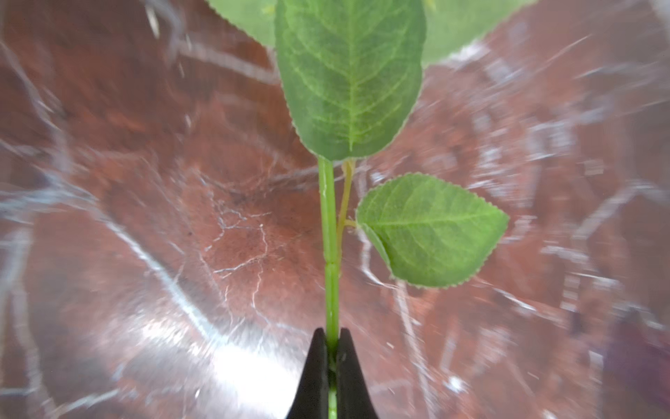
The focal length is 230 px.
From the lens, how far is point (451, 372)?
0.567 ft

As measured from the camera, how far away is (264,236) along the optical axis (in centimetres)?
13.4

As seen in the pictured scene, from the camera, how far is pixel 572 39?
0.184 meters

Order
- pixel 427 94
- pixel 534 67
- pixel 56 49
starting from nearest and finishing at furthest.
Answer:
1. pixel 56 49
2. pixel 427 94
3. pixel 534 67

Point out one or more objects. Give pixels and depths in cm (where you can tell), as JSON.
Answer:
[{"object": "flower", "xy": [332, 254]}, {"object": "marble floor", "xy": [145, 217], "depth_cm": 12.0}]

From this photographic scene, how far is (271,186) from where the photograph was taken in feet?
0.439

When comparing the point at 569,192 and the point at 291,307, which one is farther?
the point at 569,192

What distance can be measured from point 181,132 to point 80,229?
6.4 cm

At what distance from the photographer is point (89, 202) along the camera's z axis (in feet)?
0.372

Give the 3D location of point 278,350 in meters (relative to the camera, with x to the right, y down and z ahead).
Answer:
(-0.033, 0.079, 0.140)

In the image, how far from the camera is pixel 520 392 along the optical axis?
192 millimetres

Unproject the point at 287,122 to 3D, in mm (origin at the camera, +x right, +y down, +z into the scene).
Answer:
(-27, -46, 134)

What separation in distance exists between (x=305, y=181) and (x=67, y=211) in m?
0.115

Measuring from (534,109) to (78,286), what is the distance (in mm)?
304

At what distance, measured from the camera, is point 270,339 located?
13.9 centimetres

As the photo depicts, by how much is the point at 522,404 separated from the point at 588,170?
0.190m

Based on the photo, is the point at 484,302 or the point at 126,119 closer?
the point at 126,119

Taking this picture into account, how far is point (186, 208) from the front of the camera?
124 millimetres
